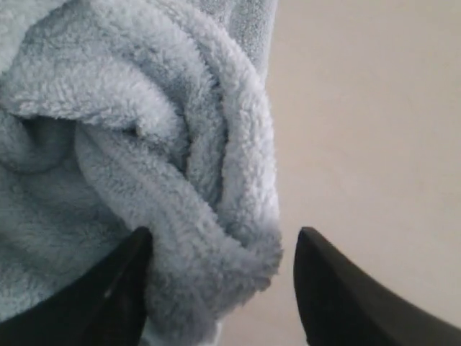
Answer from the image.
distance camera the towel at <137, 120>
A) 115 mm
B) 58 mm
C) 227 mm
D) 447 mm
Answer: A) 115 mm
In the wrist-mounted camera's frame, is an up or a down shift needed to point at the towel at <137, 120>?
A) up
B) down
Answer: A) up
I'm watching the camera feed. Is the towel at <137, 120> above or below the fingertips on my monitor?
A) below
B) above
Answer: B) above
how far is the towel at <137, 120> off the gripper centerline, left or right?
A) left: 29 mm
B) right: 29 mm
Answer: A) left: 29 mm
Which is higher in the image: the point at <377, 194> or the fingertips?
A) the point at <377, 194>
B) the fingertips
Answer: A) the point at <377, 194>
